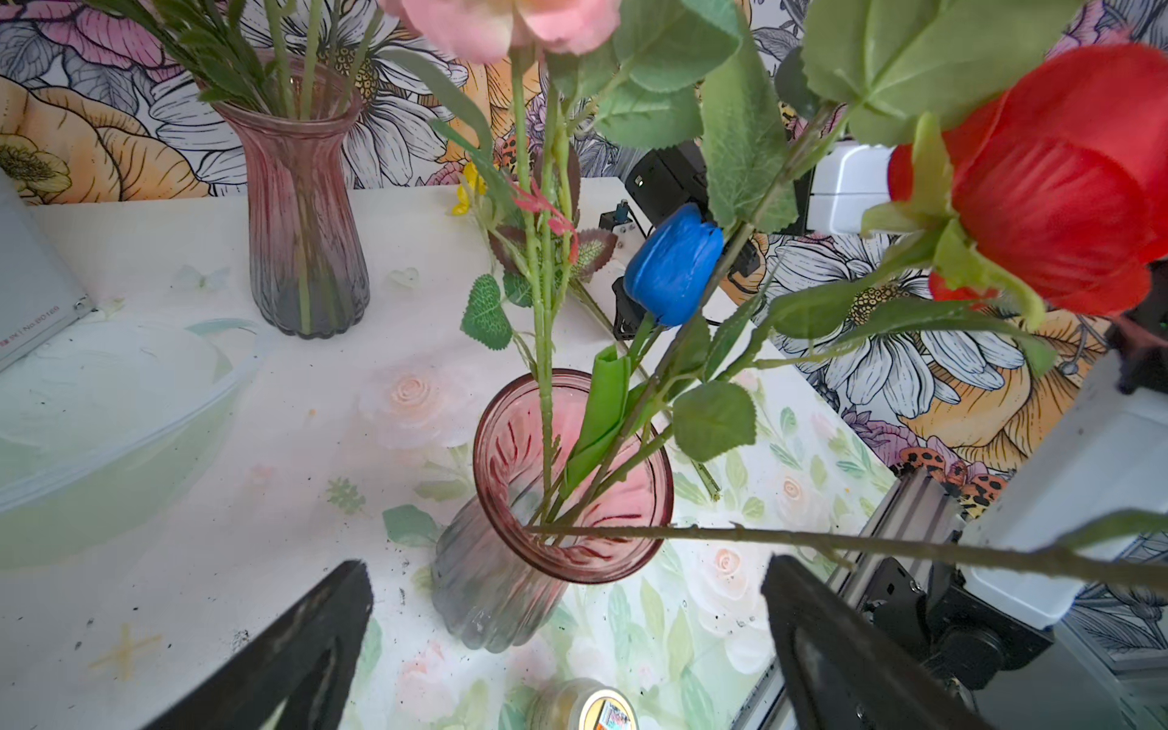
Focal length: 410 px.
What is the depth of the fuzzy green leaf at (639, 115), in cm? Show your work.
Real size ~ 3.6 cm
Edge pixels: (598, 112), (701, 120)
Size in the image = sqrt((701 - 598)**2 + (120 - 112)**2) = 103 px
Distance = focal length * real size / size in the image = 410 * 3.6 / 103 = 14.3 cm
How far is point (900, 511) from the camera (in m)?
0.558
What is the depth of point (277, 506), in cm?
32.4
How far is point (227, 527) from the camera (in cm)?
30.6
